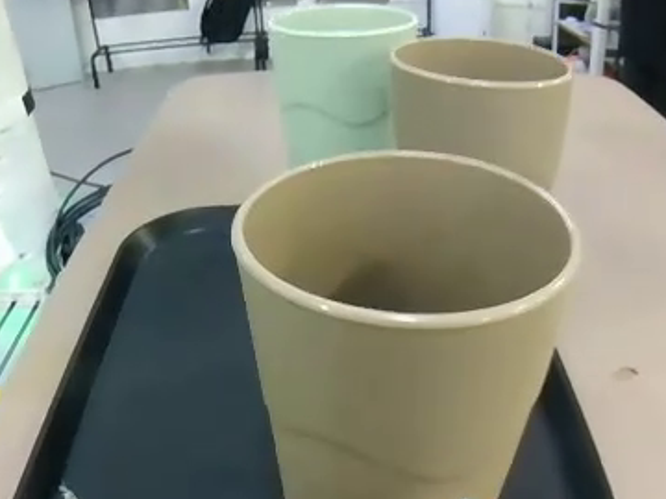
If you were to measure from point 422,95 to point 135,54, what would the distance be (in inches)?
161.87

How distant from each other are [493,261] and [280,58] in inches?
8.58

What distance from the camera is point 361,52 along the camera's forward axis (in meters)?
0.35

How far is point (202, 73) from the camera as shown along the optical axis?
153.01 inches

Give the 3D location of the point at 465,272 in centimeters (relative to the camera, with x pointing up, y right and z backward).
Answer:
(-0.7, 4.2, -20.9)

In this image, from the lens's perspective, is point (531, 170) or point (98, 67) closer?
point (531, 170)

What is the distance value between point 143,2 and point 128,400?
13.143 feet

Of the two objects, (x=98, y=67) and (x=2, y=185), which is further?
(x=98, y=67)

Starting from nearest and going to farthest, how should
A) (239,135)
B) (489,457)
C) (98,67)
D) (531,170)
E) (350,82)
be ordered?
(489,457), (531,170), (350,82), (239,135), (98,67)

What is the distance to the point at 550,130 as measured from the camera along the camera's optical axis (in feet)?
0.93

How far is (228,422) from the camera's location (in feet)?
1.05

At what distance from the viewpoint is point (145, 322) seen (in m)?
0.39

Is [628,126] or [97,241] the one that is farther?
[628,126]

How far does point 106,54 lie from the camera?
397.2 cm

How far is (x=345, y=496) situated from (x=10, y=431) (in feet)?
0.74

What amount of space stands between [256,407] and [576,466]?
0.16 metres

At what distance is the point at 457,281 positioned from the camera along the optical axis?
21.2 centimetres

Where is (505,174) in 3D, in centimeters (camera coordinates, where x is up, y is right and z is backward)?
(2.2, 5.0, -18.8)

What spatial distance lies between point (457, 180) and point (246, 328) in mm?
217

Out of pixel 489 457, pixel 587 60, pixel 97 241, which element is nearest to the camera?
pixel 489 457

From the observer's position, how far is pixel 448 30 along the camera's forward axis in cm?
389.4

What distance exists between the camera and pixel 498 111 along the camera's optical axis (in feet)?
0.89

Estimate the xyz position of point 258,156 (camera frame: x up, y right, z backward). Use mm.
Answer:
(85, -66, -605)
